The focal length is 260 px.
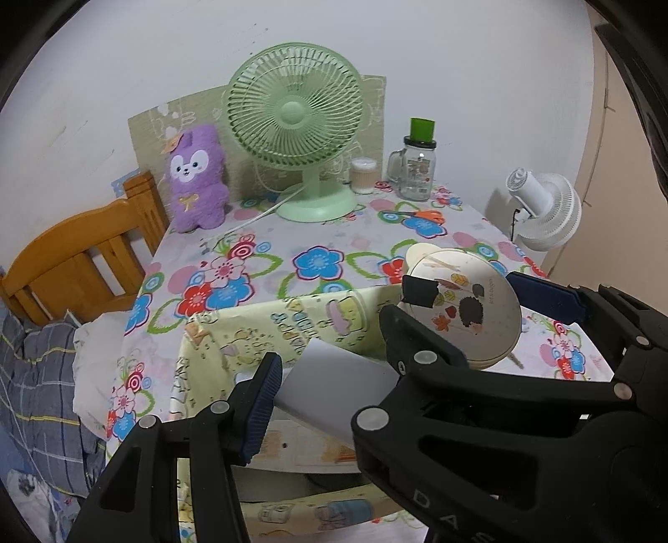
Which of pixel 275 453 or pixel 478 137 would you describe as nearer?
pixel 275 453

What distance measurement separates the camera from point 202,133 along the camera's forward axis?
15.71 inches

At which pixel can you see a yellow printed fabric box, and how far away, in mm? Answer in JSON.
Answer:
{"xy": [250, 335], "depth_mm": 204}

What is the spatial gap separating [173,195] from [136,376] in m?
0.36

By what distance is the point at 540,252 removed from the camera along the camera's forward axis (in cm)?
103.1

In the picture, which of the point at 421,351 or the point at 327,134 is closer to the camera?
the point at 421,351

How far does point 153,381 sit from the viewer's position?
0.776 ft

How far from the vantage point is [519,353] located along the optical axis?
0.26 metres

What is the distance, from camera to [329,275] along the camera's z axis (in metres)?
0.36

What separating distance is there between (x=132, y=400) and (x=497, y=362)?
353 mm

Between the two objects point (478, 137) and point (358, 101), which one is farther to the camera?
point (478, 137)

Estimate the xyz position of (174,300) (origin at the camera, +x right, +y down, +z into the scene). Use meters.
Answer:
(-0.245, 0.013, 0.332)

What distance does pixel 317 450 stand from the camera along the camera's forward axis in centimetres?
15.9

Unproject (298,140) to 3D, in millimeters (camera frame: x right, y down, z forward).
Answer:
(-55, -222, 326)

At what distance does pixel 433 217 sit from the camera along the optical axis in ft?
1.58

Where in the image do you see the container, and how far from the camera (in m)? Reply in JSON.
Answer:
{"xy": [463, 310], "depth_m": 0.121}

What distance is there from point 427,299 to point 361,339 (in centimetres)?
11.6

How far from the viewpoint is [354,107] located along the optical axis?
30.4 cm

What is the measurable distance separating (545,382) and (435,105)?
0.71 m
